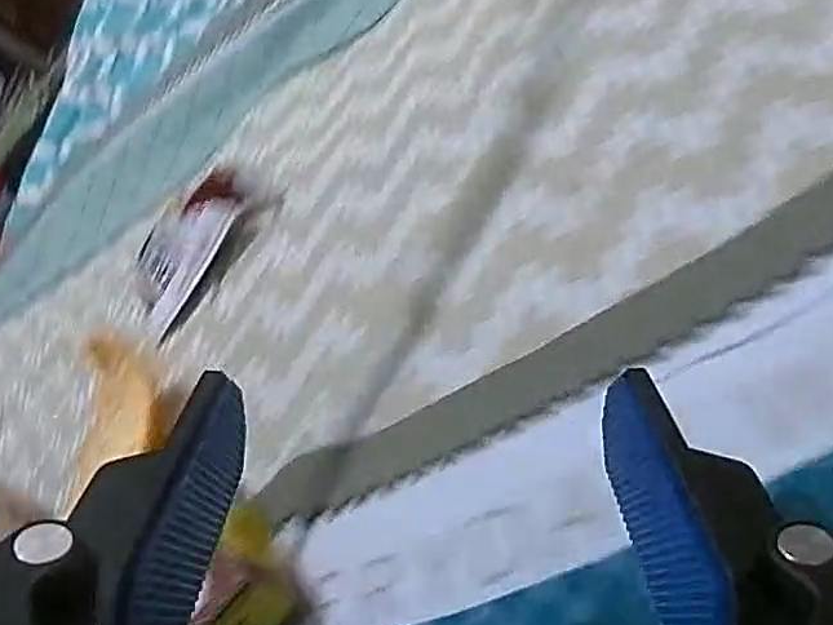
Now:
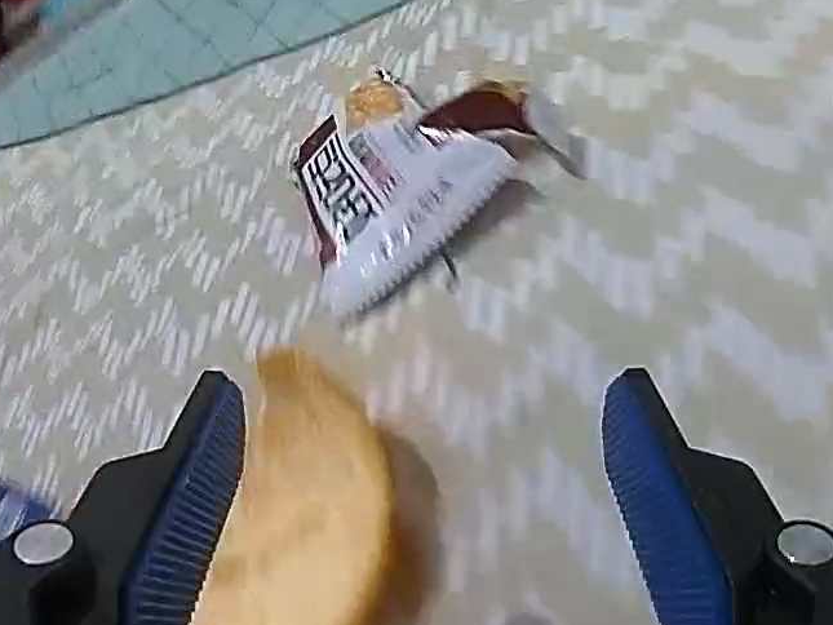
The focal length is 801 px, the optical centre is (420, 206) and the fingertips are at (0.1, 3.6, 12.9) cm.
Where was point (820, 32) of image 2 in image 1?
[413, 72]
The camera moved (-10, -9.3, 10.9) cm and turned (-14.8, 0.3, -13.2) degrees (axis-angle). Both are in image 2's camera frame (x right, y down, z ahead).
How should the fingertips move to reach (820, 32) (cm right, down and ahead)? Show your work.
Match in image 1: (413, 72)
Lens distortion: too large to triangulate
Depth ~ 21.2 cm
Right of the camera ~ 11.8 cm
Down from the camera ~ -5.1 cm
Offset = (right, down, depth) - fingertips = (11.8, -5.1, 21.2) - (0.1, 3.6, 12.9) = (11.7, -8.7, 8.3) cm
Is that point where the fingertips would close? no
